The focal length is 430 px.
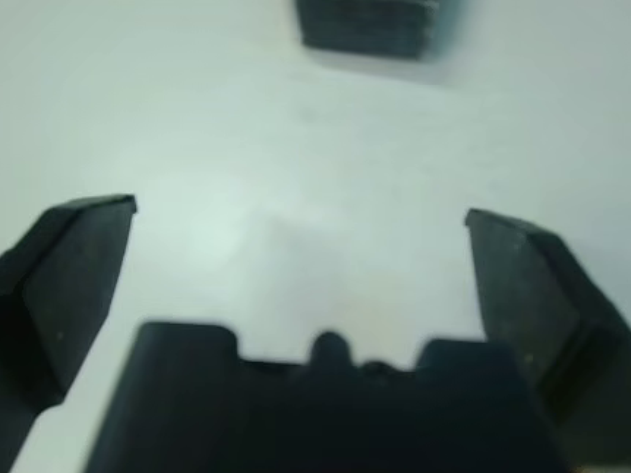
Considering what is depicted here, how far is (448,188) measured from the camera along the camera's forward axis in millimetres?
165

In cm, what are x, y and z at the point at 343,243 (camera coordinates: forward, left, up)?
(16.2, -1.0, -0.3)

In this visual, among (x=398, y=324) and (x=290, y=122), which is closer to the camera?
(x=398, y=324)

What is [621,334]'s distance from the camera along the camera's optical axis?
0.069 meters

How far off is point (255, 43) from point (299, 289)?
0.116 m

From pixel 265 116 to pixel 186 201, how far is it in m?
0.049

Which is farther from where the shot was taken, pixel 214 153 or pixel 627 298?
pixel 214 153

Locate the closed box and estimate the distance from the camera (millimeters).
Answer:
[381, 8], 168 millimeters

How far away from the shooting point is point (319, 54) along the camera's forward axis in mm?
192

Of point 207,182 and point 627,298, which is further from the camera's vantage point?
point 207,182

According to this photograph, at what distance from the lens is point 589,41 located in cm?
18.0

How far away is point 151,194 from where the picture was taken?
0.178 meters

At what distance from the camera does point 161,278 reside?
16.5cm

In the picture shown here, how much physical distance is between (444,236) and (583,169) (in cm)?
5.6

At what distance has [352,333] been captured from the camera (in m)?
0.150

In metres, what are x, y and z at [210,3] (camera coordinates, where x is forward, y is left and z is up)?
(0.209, 0.051, 0.111)

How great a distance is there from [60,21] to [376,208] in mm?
188

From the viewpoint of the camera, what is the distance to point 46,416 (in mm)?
153
